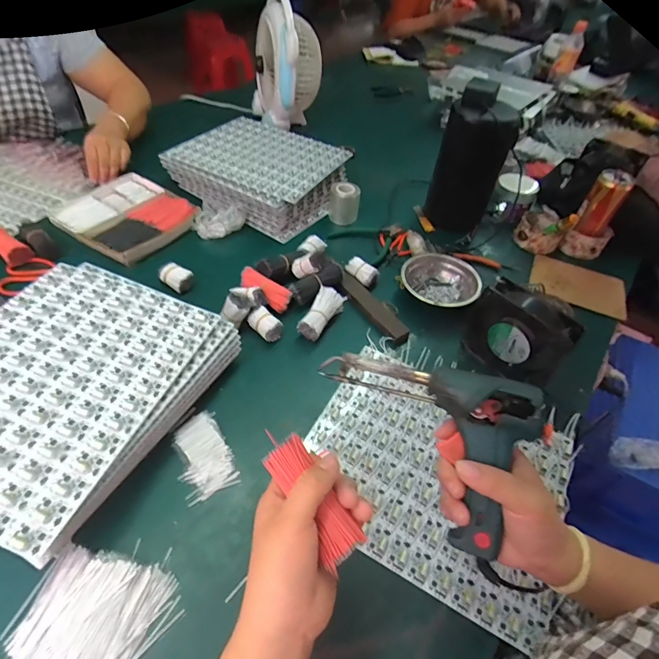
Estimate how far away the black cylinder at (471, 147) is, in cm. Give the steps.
Edges: (492, 80), (449, 232)
Physical size: about 29.6 cm
Size in the image = sqrt((492 - 449)^2 + (232 - 80)^2) = 158 px
Focal length: about 390 px
Depth = focal length * physical size / size in the image = 390 * 29.6 / 158 = 73.1 cm
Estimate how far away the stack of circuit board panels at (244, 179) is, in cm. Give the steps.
Edges: (181, 142), (327, 214)
Physical size: about 34.1 cm
Size in the image = sqrt((327 - 181)^2 + (214 - 142)^2) = 163 px
Depth = focal length * physical size / size in the image = 390 * 34.1 / 163 = 81.6 cm
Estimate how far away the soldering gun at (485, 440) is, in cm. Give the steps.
Edges: (356, 354), (539, 593)
Physical size: about 25.4 cm
Size in the image = sqrt((539 - 356)^2 + (593 - 354)^2) = 301 px
Depth = focal length * physical size / size in the image = 390 * 25.4 / 301 = 32.9 cm
